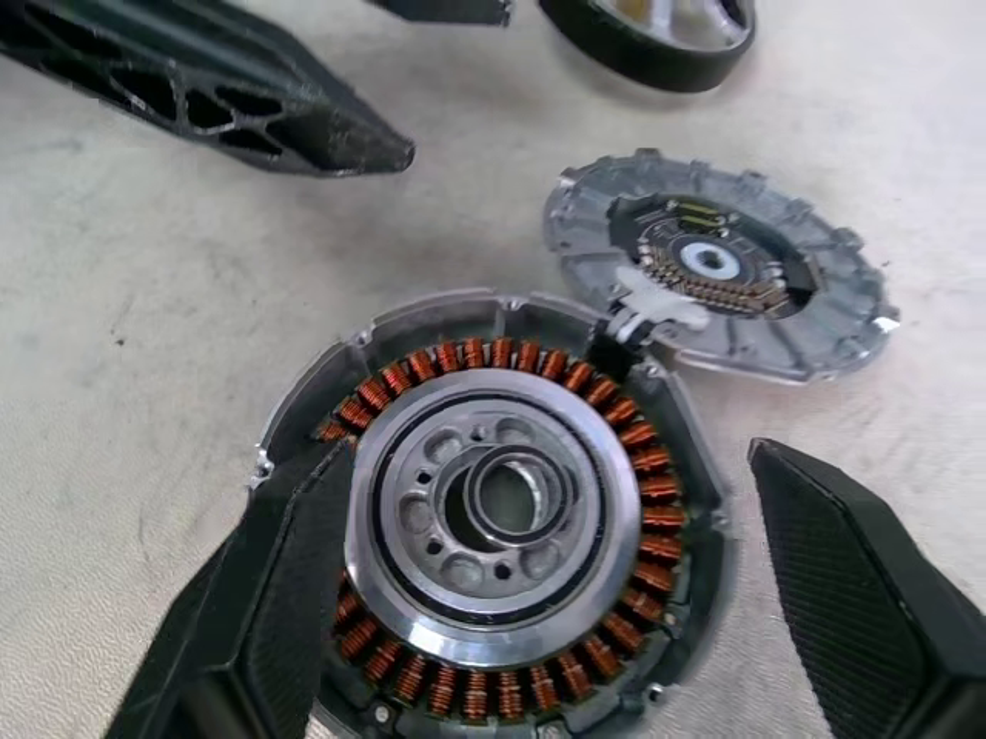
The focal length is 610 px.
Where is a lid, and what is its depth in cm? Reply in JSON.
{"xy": [710, 265], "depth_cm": 15.7}
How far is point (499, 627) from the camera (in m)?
0.11
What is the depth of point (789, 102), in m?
0.21
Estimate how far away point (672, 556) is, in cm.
11.1
